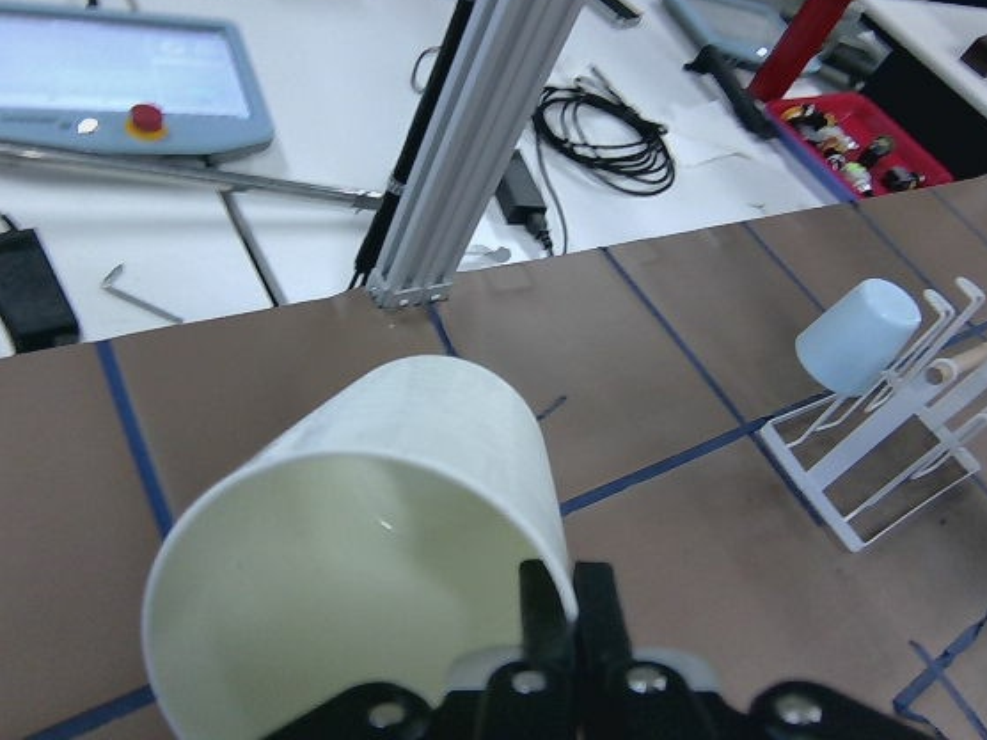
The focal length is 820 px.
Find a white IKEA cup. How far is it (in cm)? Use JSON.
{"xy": [847, 348], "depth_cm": 69.0}
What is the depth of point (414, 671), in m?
0.178
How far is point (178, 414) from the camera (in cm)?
55.0
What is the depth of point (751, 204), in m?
1.191
